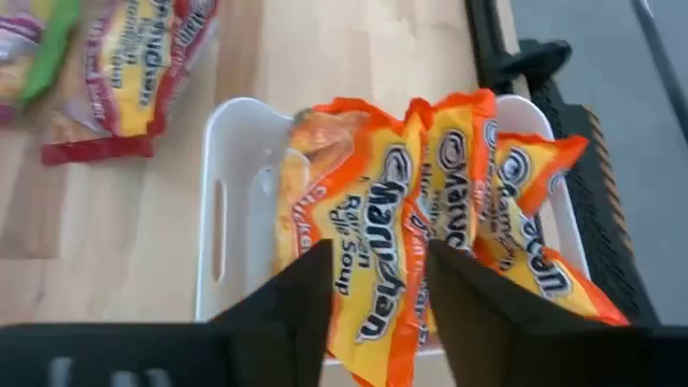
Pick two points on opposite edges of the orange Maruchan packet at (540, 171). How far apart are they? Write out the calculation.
Real span ≈ 3.9 cm
Edge pixels: (539, 208), (541, 138)
Apparent span = sqrt((541 - 539)^2 + (208 - 138)^2) = 70 px
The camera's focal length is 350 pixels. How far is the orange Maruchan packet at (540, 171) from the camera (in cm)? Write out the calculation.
Distance from the camera = focal length * real span / apparent span = 350 * 3.9 / 70 = 19.5 cm
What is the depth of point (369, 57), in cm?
30.7
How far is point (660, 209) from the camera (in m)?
1.22
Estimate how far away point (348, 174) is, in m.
0.18
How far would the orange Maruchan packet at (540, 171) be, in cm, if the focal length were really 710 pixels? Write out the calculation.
Distance from the camera = focal length * real span / apparent span = 710 * 3.9 / 70 = 39.6 cm
